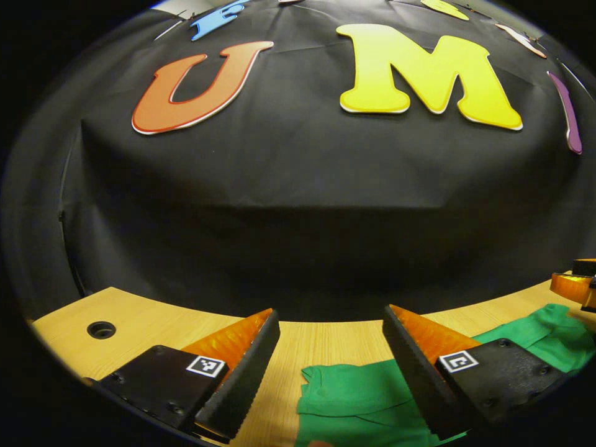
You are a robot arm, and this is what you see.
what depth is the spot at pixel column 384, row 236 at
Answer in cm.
The distance from the camera to the spot at pixel column 384, row 236 is 25.4 centimetres.
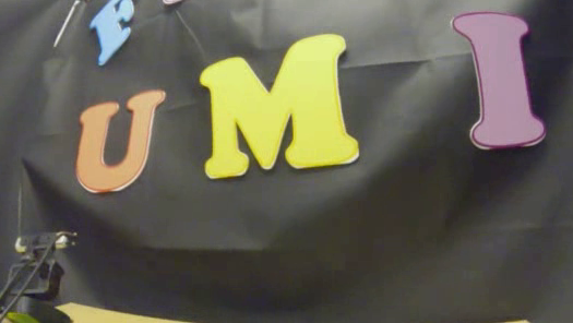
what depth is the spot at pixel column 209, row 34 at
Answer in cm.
The distance from the camera to the spot at pixel column 209, row 34 is 85.4 centimetres.
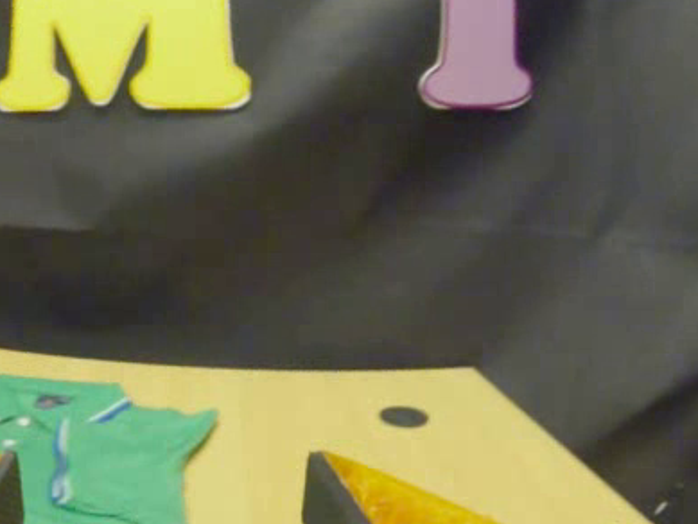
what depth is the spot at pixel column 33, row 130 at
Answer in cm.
The distance from the camera to the spot at pixel column 33, row 130 is 64.2 centimetres.
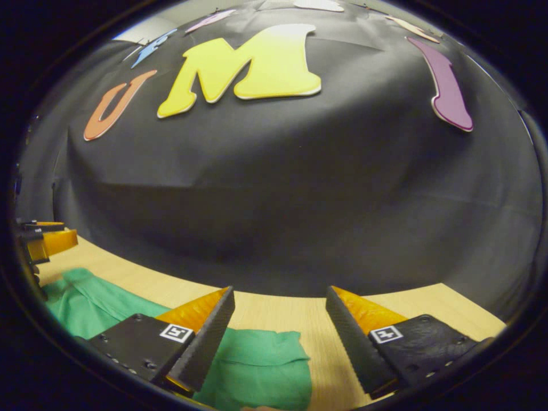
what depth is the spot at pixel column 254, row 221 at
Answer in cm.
The distance from the camera to the spot at pixel column 254, row 221 is 27.9 centimetres.
